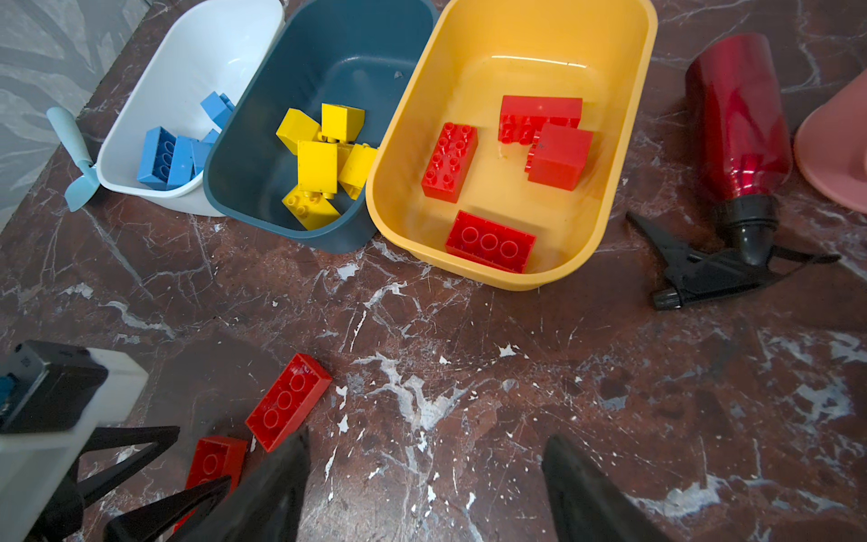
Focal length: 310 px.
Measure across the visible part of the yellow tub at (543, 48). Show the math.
Actual size ≈ 16.3 cm
Opposite edges: (403, 96), (624, 157)
Size in pixels = √((624 − 403)² + (157 − 96)²) = 229 px
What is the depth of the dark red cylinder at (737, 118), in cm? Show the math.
Actual size ≈ 11.4 cm
Opposite edges: (727, 38), (748, 195)
Size in pixels = √((748 − 727)² + (195 − 38)²) = 158 px
Depth = focal length × actual size / size in pixels = 310 × 11.4 / 158 = 22.4 cm
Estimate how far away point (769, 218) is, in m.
0.191
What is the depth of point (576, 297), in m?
0.236
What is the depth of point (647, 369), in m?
0.212
